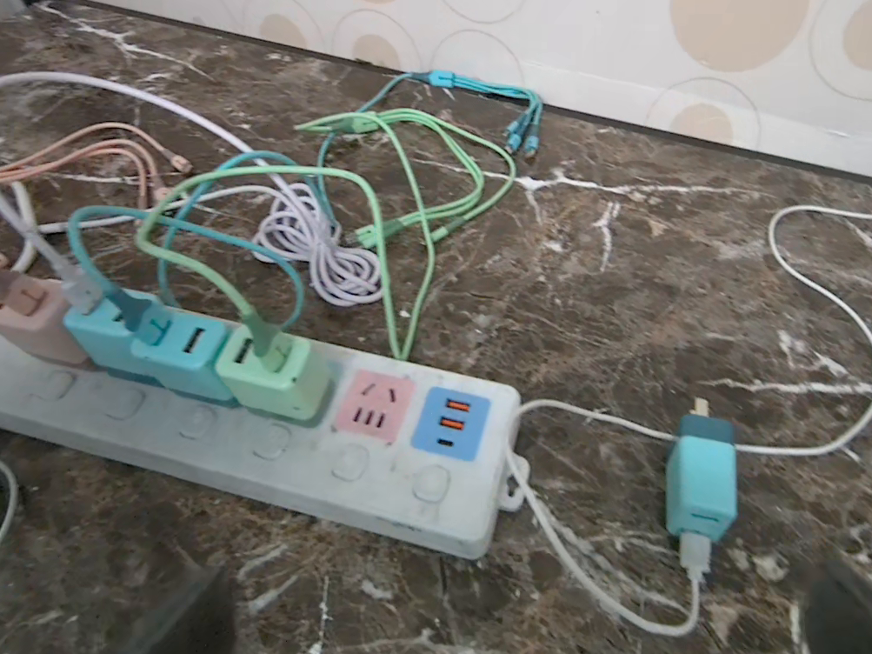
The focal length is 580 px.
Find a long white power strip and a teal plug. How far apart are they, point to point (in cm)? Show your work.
Long white power strip: at (395, 465), depth ≈ 28.4 cm
Teal plug: at (702, 509), depth ≈ 26.7 cm
Difference in the image plane ≈ 14.5 cm
Depth difference = 28.4 - 26.7 = 1.7 cm
Total distance = √(difference in the image plane² + depth difference²) = √(14.5² + 1.7²) = 14.6 cm
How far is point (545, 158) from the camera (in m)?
0.49
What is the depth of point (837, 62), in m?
0.47
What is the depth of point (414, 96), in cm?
54.3
